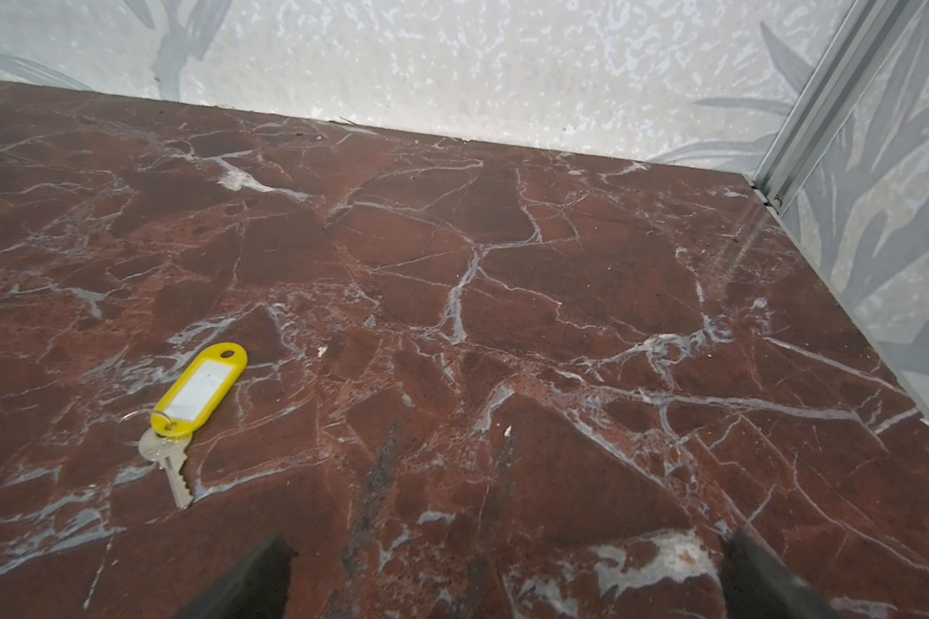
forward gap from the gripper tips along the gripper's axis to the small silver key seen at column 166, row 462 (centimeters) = 6.9
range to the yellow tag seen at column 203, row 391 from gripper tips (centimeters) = 16.7
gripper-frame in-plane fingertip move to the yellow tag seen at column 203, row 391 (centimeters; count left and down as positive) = 13.2, 3.1
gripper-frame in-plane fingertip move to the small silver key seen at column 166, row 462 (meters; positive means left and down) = 0.133, 0.042
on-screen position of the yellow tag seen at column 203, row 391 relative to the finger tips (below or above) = above
